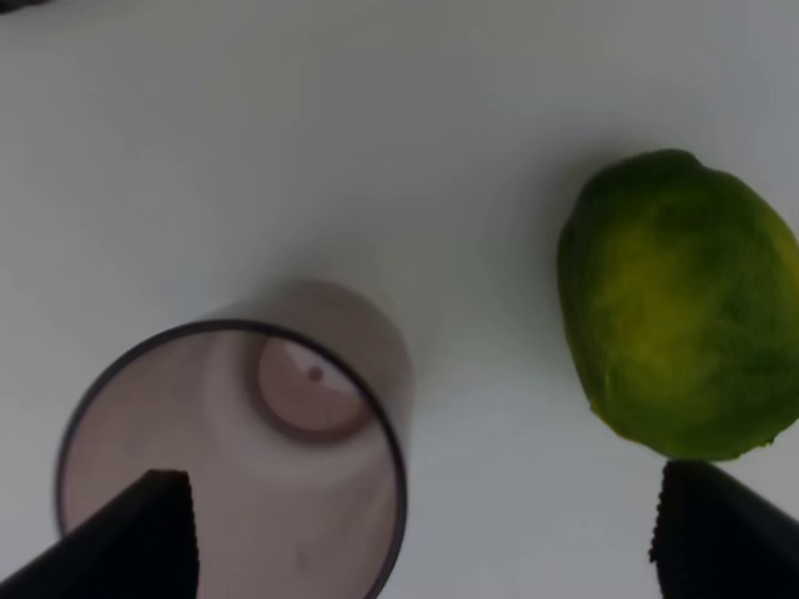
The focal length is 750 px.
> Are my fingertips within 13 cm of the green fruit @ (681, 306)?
Yes.
